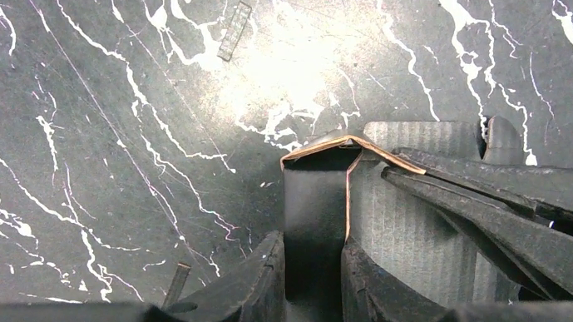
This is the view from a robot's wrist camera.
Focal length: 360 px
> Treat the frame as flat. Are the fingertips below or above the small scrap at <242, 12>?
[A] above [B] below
[B] below
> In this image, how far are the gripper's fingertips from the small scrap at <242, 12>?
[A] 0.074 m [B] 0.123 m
[B] 0.123 m
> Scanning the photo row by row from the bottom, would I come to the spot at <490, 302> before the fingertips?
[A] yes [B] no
[A] yes
